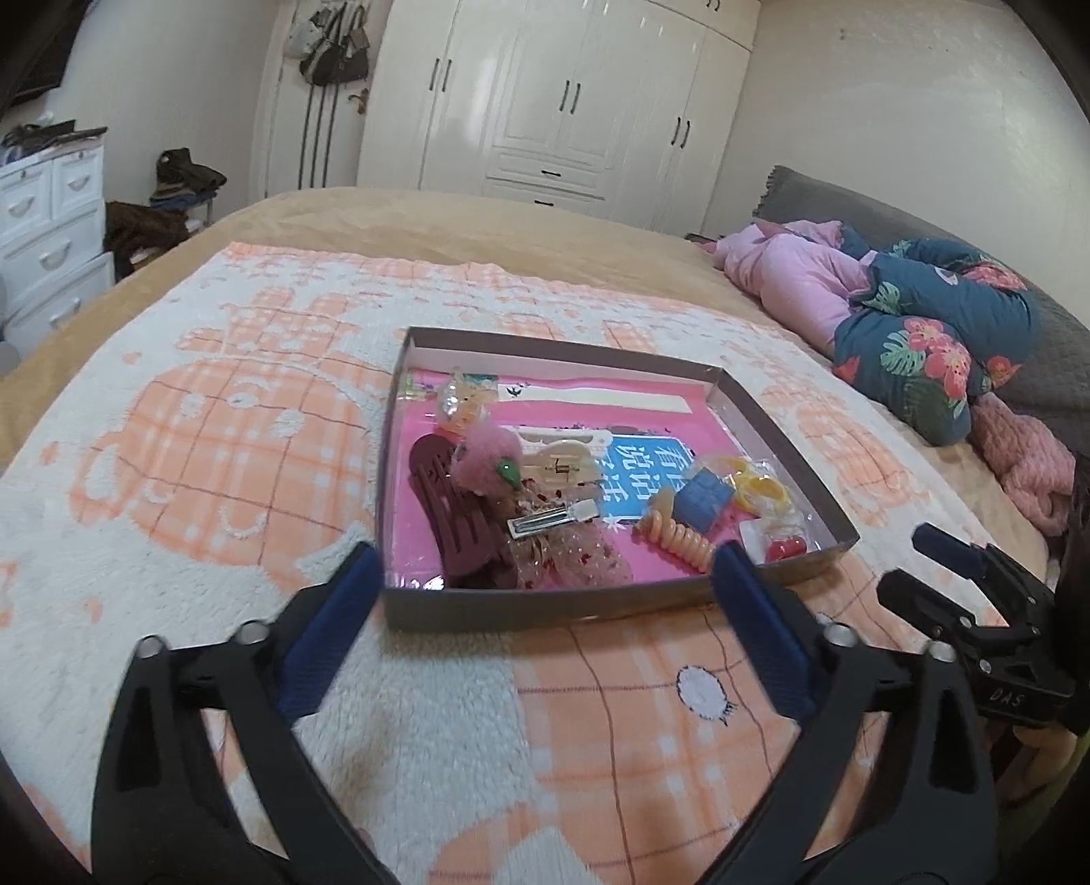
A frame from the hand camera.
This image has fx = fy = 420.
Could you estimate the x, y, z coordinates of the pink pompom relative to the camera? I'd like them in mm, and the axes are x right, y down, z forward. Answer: (-26, 14, 194)
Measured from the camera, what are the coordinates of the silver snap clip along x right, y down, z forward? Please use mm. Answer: (4, 41, 201)
